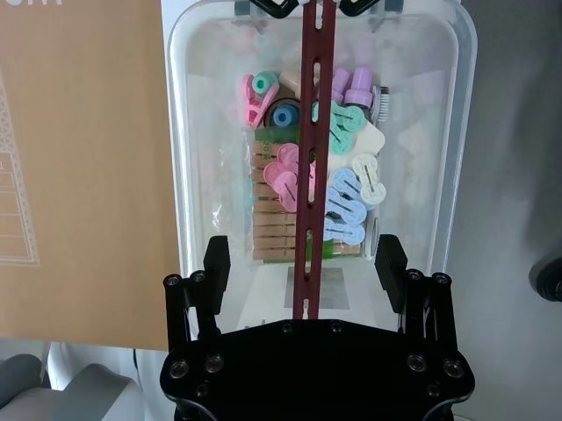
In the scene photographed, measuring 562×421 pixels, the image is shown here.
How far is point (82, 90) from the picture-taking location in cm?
43.0

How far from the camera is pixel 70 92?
43.2cm

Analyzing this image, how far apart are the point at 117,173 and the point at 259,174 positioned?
0.698 feet

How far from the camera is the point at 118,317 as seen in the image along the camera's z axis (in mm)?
525

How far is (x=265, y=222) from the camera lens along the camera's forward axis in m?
0.381

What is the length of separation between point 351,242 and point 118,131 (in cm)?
32.4

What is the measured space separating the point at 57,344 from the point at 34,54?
0.570 meters

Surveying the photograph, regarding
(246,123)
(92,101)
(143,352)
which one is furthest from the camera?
(143,352)

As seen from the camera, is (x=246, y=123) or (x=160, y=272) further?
(x=160, y=272)

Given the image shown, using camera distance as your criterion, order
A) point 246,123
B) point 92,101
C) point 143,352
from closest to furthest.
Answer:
point 246,123
point 92,101
point 143,352

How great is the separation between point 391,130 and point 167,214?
0.304 metres

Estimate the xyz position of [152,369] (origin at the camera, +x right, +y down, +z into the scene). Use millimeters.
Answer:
(-270, 338, 728)

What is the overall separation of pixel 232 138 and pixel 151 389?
0.645m

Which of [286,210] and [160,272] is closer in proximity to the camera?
[286,210]

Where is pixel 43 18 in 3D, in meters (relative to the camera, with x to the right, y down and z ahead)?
(-0.282, -0.230, 0.408)

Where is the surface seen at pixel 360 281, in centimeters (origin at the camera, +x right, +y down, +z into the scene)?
(9.2, 7.9, 39.0)

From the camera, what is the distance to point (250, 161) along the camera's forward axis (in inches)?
14.83

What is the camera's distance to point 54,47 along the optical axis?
417 mm

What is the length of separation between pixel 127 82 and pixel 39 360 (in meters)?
0.561

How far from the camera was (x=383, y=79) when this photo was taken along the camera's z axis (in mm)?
370

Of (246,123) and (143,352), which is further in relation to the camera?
(143,352)

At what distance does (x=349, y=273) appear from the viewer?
1.315ft

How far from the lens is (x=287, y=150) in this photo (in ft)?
1.145
